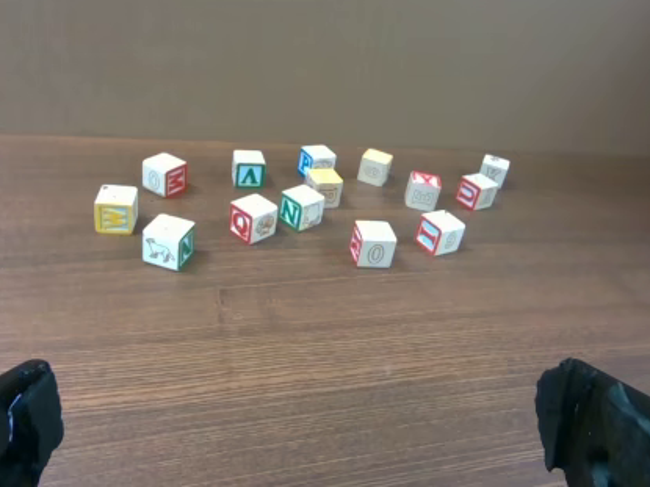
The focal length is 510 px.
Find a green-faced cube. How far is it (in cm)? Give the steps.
Pixel: (301, 207)
Endpoints: (301, 185), (301, 230)
Span in pixels = 230 − 185 = 45 px
True span ≈ 4.2 cm
Distance = focal length × true span / span in pixels = 510 × 4.2 / 45 = 47.6 cm
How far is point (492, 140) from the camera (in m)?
0.74
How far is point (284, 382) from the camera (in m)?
0.32
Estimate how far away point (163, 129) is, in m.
0.60
